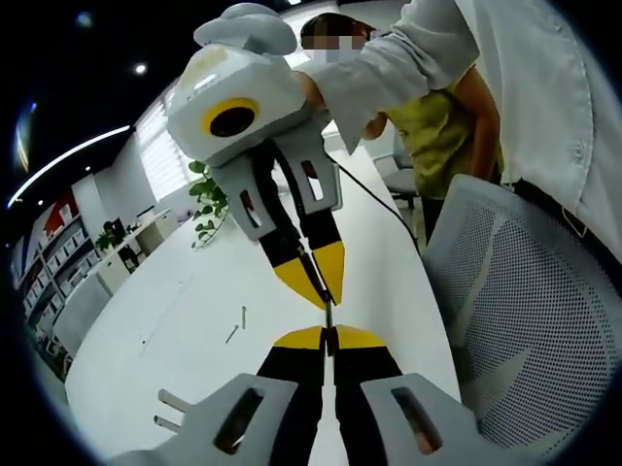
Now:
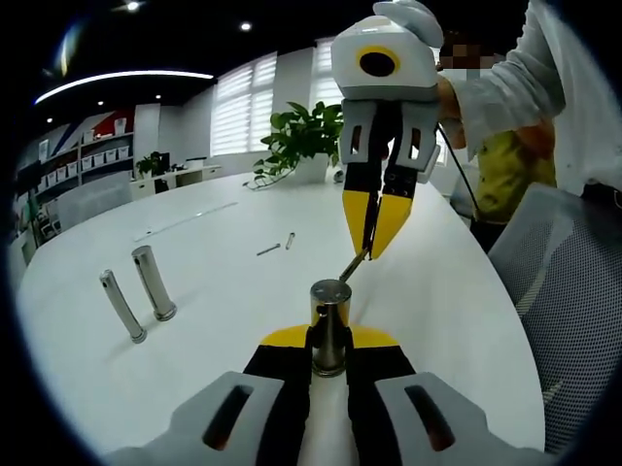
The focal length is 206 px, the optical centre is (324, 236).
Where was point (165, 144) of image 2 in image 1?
[112, 209]
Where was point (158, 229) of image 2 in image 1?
[149, 334]
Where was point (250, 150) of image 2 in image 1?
[190, 181]
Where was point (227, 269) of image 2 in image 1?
[214, 363]
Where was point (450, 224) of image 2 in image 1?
[385, 222]
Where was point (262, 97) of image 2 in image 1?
hidden
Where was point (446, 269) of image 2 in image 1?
[375, 301]
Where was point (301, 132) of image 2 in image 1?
hidden
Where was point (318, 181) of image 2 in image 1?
hidden
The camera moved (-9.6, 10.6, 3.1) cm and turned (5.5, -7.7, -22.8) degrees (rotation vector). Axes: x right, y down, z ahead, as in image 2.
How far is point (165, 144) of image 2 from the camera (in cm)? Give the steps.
Same point in image 1: (112, 209)
Lens distortion: too large to triangulate
Estimated depth ≈ 347.9 cm
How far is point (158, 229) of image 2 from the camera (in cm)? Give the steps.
Same point in image 1: (149, 334)
Lens distortion: too large to triangulate
Estimated depth ≈ 31.4 cm
